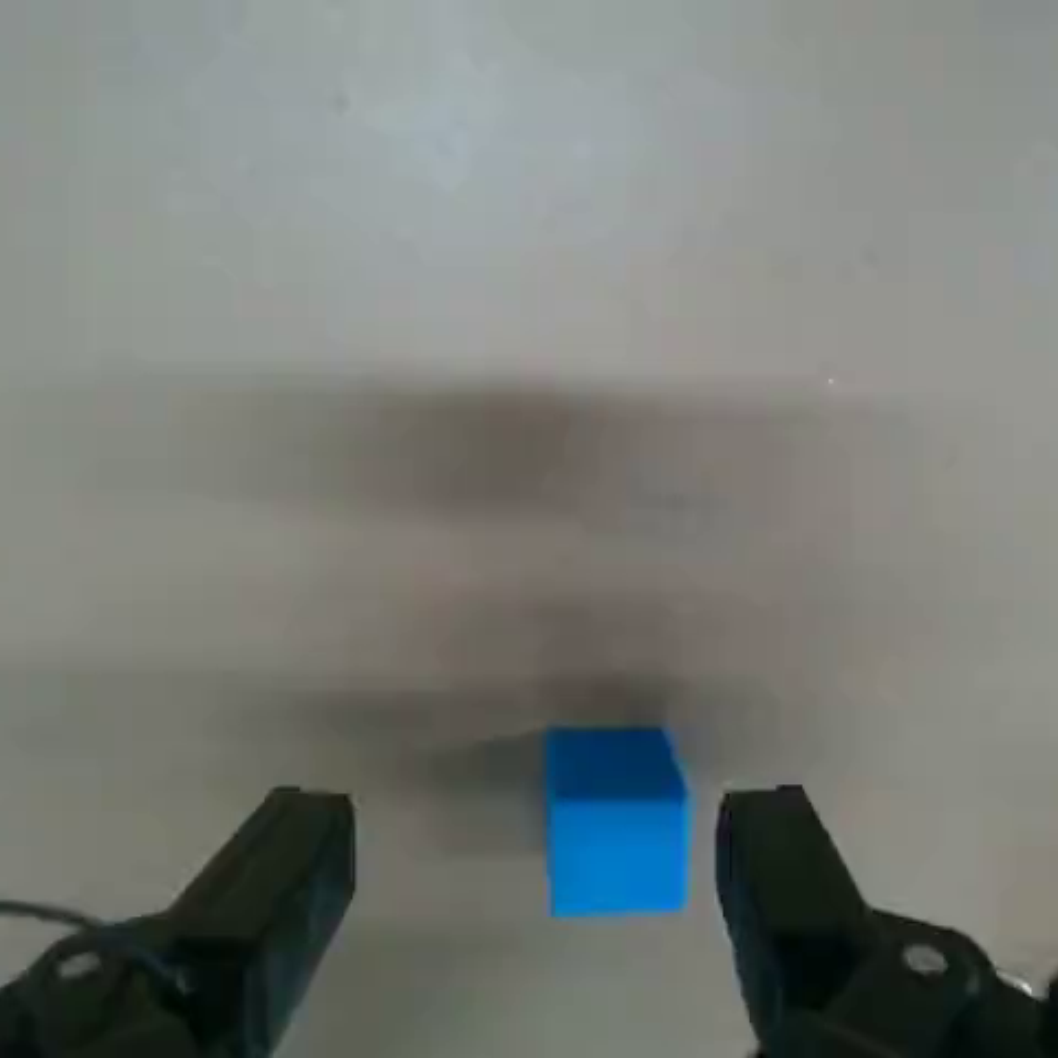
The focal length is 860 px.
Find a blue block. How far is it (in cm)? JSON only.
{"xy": [618, 823], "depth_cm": 20.8}
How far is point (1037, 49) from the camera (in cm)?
19.9
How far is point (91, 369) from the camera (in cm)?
19.8
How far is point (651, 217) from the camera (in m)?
0.201
